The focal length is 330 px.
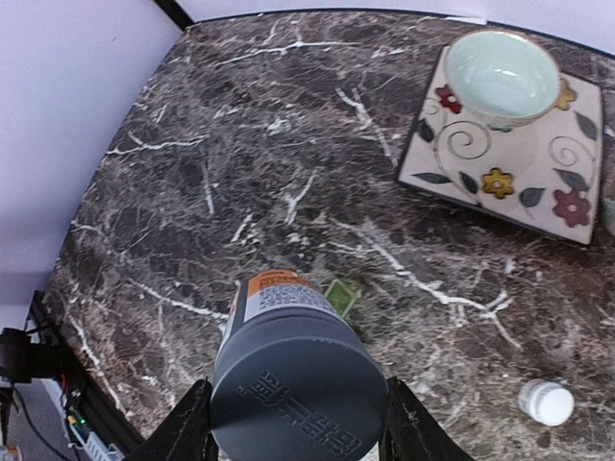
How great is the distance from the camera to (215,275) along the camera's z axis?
38.2cm

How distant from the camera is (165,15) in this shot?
0.631 m

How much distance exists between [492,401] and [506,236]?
0.501 feet

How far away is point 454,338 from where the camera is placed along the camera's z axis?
0.262 m

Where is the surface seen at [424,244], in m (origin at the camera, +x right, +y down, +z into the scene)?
(0.120, 0.013, 0.300)

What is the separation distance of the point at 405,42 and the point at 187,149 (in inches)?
13.96

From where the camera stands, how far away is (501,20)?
346 millimetres

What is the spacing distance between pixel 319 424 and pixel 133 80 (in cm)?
77.7

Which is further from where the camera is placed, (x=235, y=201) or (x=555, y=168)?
(x=235, y=201)

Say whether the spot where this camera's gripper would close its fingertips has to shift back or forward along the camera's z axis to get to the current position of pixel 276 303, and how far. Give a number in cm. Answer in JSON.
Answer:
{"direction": "forward", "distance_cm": 1.9}

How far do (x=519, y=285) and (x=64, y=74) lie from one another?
80.0cm

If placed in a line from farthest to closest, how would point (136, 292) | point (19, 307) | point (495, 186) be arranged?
point (19, 307) > point (136, 292) > point (495, 186)

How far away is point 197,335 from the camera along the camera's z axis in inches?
14.41

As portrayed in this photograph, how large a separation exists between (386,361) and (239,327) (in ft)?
0.730

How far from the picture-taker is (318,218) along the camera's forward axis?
353 millimetres

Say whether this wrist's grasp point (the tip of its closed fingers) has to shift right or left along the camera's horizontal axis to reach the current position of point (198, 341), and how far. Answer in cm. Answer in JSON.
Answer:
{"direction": "left", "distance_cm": 11.8}

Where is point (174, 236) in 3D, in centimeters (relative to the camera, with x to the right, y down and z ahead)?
(-16.9, 0.7, 42.9)

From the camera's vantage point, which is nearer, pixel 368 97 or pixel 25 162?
pixel 368 97

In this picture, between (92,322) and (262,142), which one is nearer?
(262,142)

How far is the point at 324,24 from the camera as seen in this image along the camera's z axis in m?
0.454

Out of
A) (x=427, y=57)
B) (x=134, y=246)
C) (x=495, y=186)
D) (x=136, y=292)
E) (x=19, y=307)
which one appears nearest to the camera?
(x=495, y=186)

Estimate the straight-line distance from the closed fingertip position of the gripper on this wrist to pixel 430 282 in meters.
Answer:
0.228

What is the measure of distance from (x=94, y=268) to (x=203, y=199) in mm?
252

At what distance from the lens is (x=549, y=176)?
0.839 feet

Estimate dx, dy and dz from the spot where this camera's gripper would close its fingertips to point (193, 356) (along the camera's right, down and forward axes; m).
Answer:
(-0.125, 0.097, 0.266)

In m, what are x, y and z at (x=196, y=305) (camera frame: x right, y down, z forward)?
(-0.123, 0.090, 0.380)

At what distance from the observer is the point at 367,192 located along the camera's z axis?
13.36 inches
